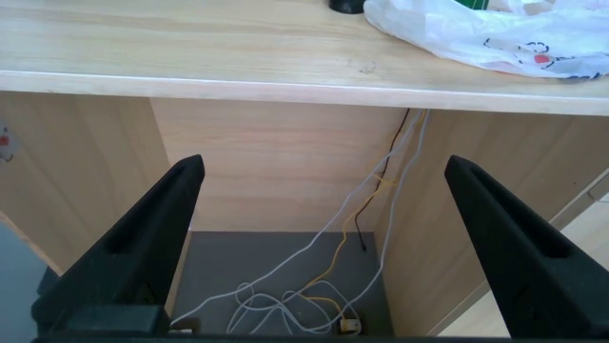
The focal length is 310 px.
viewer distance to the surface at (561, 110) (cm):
30
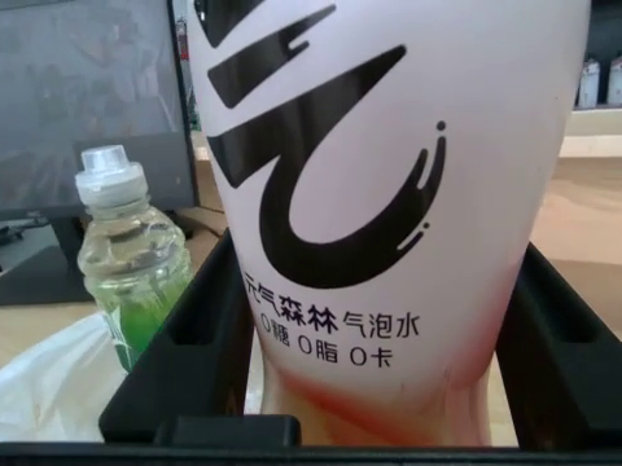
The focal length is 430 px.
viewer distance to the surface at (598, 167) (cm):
43
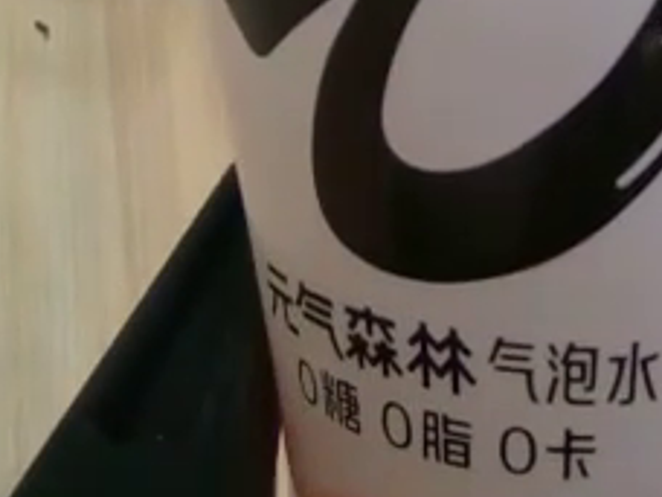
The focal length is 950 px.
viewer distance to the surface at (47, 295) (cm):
22
